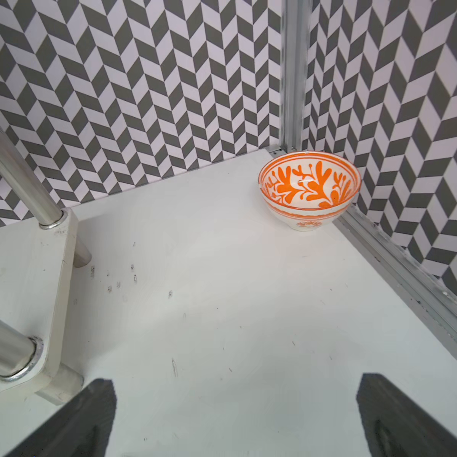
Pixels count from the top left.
Q: Quick one: fingertip distance to the orange-and-white bowl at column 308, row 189 (meters)? Roughly is fine. Tell me briefly.
A: 0.31 metres from the fingertips.
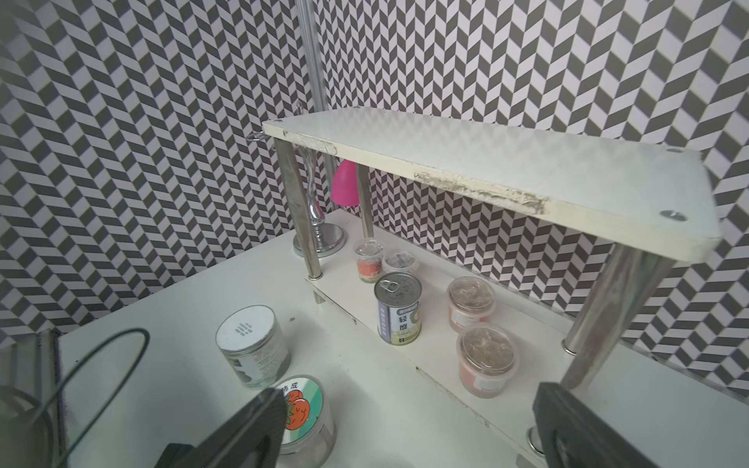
Q: Quick one: fingertip distance to the end cup at column 486, row 360 (meters)? Roughly is fine. Tell me briefly.
A: 0.27 metres from the fingertips.
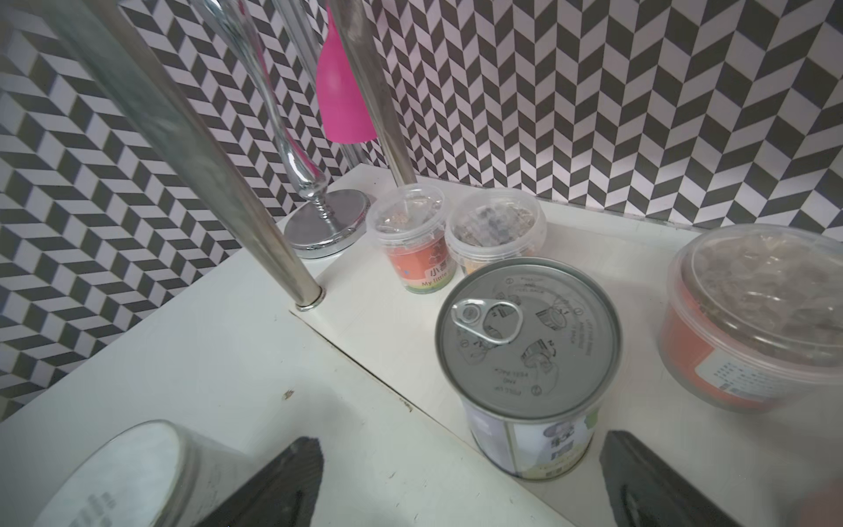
Q: Quick one: fingertip distance to the tin can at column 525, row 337 (meters)? Roughly is fine. Tell me briefly.
A: 0.05 metres from the fingertips.
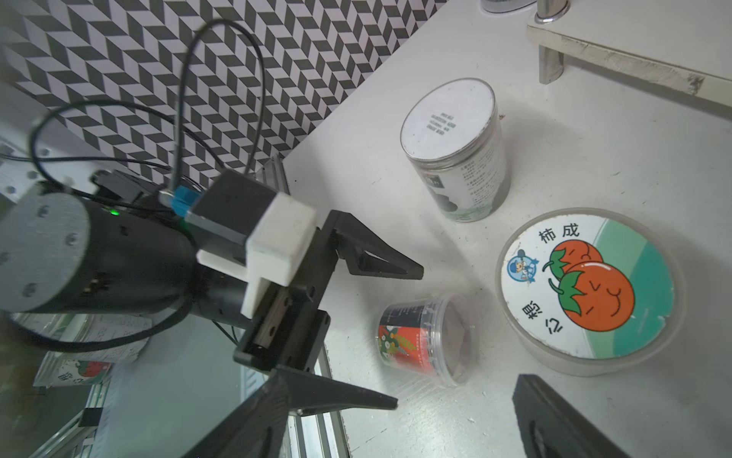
Q: Quick one: fingertip distance to the foil-topped cup (meters)? Roughly is fine. Tell me briefly.
A: 0.11 metres from the fingertips.
